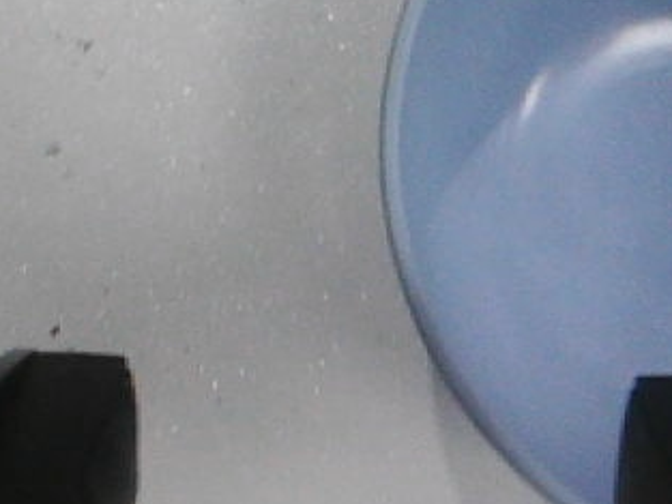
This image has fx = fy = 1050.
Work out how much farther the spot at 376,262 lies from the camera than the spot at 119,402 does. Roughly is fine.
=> Approx. 12 cm.
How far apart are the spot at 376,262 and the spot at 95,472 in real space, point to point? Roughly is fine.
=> Approx. 13 cm.
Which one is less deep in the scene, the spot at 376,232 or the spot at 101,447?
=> The spot at 101,447.
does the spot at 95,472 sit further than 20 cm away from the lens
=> No.
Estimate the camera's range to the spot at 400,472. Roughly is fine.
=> Approx. 22 cm.
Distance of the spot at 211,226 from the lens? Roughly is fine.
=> Approx. 23 cm.
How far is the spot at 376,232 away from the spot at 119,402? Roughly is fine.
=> Approx. 12 cm.
